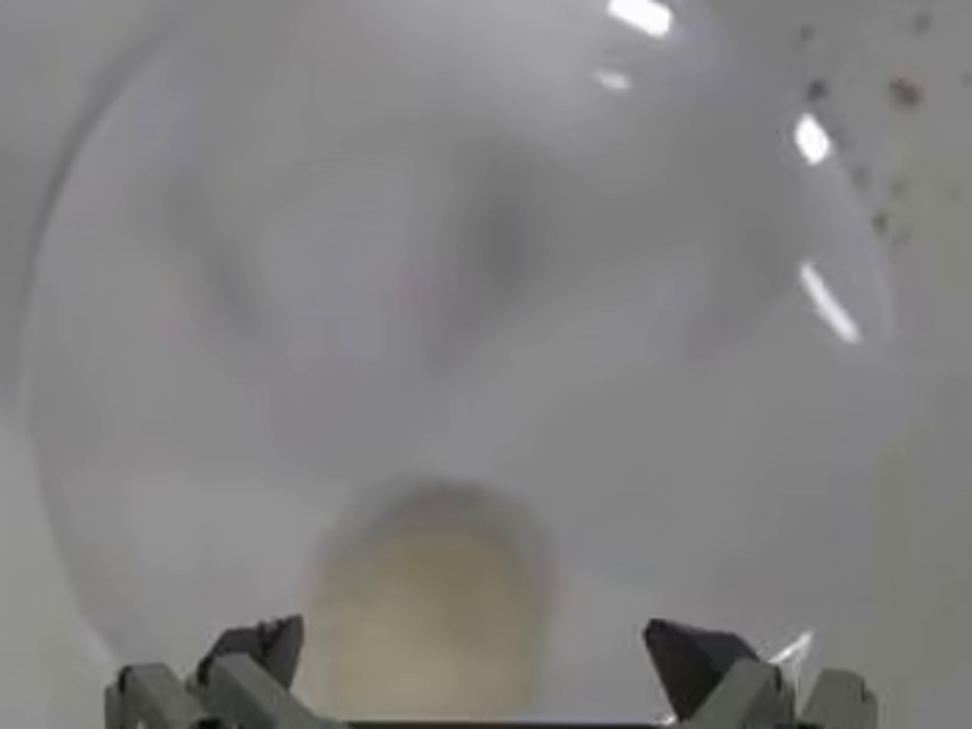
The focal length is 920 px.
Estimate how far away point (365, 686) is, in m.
0.319
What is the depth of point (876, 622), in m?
0.381
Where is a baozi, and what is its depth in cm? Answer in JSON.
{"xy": [432, 575], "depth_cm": 33.4}
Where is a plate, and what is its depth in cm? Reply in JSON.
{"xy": [454, 271], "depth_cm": 33.4}
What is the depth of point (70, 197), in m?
0.292
